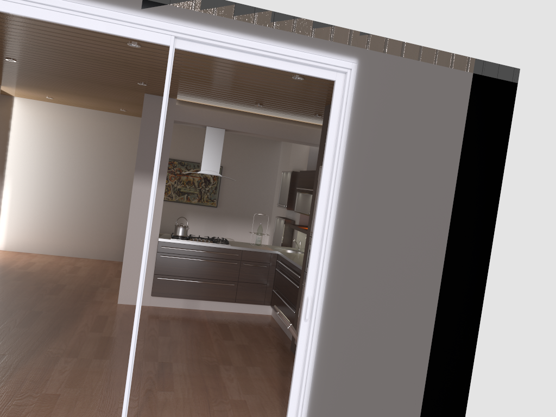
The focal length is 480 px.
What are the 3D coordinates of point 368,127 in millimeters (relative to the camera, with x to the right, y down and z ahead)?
(591, -527, 3128)

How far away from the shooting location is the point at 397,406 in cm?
332

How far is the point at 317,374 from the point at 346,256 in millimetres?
805

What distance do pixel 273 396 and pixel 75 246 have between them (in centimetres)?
602

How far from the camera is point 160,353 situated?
4.68 m

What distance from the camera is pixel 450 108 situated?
3256mm

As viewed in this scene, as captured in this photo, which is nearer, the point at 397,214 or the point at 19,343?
the point at 397,214

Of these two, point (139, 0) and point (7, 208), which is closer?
point (139, 0)

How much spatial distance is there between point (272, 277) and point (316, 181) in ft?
6.25

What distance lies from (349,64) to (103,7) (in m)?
1.50

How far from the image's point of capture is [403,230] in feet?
10.6

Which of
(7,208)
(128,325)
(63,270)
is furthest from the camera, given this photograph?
(7,208)

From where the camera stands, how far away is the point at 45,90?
7.06 meters

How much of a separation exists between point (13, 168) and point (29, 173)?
0.87ft

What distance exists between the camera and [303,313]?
10.4ft

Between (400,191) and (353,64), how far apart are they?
890mm

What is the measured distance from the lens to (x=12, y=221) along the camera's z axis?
849cm

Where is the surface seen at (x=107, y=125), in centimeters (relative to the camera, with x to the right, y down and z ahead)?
(-309, -151, 875)

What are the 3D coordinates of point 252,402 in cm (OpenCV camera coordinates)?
(-20, 157, 389)

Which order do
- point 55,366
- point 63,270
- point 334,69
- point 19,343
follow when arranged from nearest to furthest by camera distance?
1. point 334,69
2. point 55,366
3. point 19,343
4. point 63,270

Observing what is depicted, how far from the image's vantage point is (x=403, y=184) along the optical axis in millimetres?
3215

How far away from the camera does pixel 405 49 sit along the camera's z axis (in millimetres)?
3150

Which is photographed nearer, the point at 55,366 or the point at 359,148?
the point at 359,148
